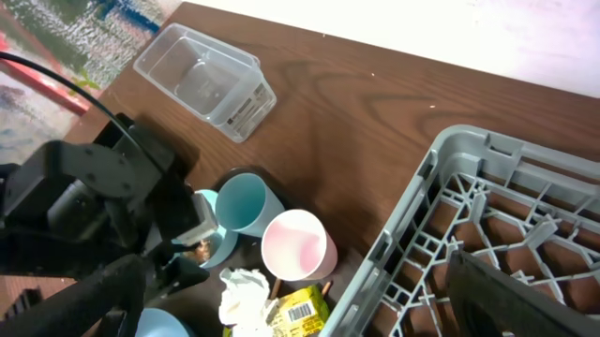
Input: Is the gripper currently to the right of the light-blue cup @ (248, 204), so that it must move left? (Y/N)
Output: Y
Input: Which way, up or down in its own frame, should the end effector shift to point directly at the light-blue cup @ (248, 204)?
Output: It's down.
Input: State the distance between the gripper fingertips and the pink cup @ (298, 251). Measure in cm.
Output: About 28.3 cm.
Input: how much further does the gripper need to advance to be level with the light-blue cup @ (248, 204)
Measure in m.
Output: I'd say 0.276 m.
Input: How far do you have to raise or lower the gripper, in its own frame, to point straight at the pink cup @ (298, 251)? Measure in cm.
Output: It's 17.5 cm down.
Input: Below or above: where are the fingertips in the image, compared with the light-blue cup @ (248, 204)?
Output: The fingertips appear below the light-blue cup @ (248, 204) in the image.
